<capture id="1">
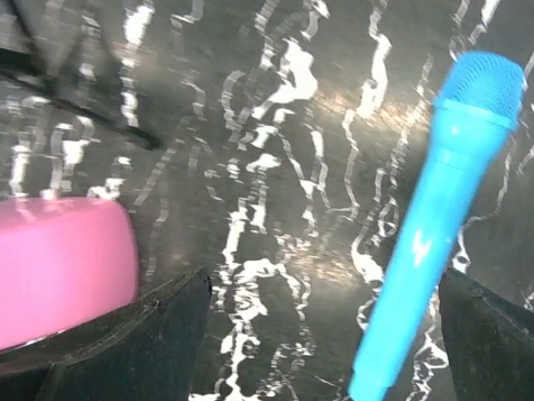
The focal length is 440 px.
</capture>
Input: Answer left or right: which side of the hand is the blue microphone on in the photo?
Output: right
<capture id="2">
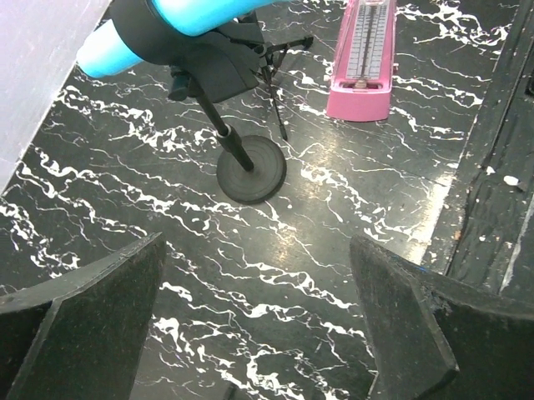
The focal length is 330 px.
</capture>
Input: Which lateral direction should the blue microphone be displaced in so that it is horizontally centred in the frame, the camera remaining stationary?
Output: right
